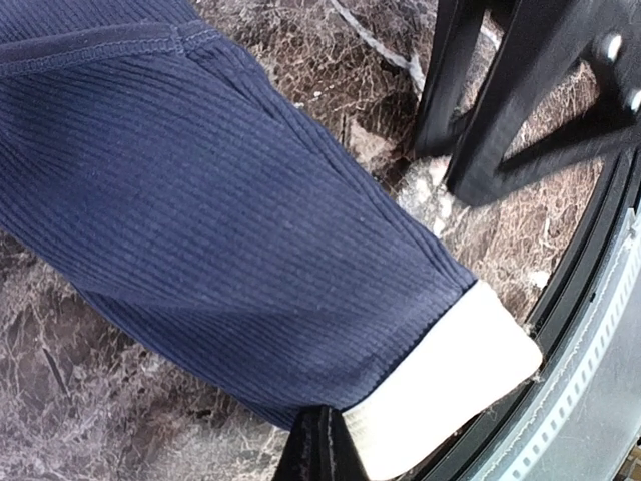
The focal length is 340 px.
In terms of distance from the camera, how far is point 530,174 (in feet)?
0.287

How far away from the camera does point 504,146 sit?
0.080 metres

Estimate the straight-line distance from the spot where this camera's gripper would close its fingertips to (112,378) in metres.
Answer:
0.068

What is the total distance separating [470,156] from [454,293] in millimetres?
38

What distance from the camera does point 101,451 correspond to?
0.302ft

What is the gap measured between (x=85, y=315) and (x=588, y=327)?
0.280 metres

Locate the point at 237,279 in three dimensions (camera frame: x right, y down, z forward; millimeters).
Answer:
(-16, 8, 75)

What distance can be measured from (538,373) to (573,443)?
0.135 metres

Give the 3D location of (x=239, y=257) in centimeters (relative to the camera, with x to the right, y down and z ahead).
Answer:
(-1.6, 0.3, 7.5)

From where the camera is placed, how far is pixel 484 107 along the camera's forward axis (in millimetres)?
76

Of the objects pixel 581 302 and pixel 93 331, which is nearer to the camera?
pixel 93 331

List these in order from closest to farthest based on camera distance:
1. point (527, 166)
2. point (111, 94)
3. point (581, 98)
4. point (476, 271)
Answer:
point (111, 94)
point (527, 166)
point (476, 271)
point (581, 98)

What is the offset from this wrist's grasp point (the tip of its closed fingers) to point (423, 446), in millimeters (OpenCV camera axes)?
(33, 12, 1)

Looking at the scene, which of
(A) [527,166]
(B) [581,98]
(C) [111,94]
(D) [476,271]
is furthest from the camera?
(B) [581,98]

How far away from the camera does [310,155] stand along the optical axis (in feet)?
0.265

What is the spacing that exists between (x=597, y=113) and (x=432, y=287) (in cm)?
7.6

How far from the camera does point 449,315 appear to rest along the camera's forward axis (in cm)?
8.9

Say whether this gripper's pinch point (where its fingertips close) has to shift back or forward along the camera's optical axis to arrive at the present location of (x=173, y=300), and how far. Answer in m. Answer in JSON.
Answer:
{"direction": "back", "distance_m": 0.020}

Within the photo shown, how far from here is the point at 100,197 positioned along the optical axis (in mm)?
64

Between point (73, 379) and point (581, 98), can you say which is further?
point (581, 98)

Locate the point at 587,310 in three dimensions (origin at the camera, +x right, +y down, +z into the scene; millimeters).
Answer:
(189, 47, 180)

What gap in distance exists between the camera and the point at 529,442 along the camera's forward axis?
0.557ft

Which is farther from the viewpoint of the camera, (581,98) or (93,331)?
(581,98)

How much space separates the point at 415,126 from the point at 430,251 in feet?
0.164

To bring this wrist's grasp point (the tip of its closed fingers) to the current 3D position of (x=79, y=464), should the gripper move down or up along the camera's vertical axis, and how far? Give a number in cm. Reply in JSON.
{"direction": "down", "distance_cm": 2.9}

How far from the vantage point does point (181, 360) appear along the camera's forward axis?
0.267 ft
